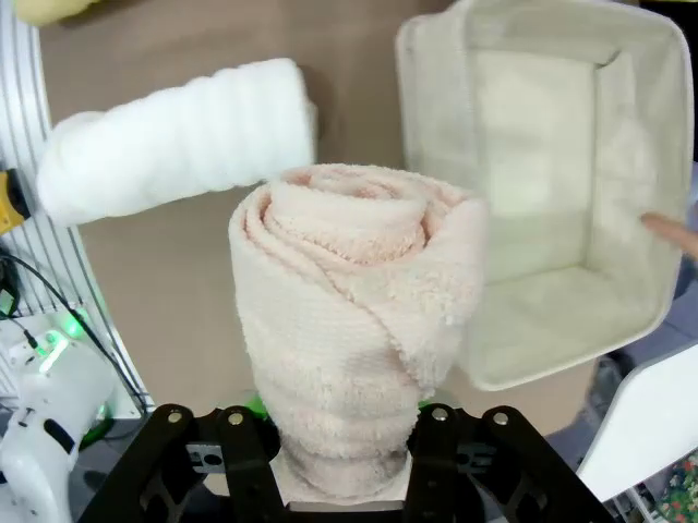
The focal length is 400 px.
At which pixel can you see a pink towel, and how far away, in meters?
(350, 306), 0.080 meters

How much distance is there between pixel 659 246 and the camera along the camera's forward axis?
285 mm

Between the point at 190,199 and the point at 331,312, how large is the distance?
0.287 metres

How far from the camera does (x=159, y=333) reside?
1.236 feet

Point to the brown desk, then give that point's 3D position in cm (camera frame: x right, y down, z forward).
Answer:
(173, 283), at (-17.0, 1.4, 35.4)

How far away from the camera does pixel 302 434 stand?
0.099m

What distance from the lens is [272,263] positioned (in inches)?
3.30

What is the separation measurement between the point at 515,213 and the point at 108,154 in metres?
0.355

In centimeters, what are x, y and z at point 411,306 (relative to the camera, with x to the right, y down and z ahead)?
(1.3, 0.8, 8.3)

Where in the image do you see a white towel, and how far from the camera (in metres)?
[180, 135], 0.229 metres

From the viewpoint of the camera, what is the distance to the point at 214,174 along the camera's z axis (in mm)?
253

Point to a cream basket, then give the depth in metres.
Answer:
[431,131], 0.260 metres

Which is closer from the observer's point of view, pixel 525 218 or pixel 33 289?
pixel 525 218

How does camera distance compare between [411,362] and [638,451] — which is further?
[638,451]

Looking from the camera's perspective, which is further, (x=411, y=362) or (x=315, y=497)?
(x=315, y=497)

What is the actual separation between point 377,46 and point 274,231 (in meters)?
0.263

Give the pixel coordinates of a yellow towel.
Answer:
[43,10]

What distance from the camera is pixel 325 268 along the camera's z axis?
8.5cm

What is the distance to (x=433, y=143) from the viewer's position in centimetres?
26.1

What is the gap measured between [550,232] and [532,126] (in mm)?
115

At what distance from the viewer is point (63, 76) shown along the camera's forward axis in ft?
0.830

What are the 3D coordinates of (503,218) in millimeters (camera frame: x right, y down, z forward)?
(150, -50, 364)
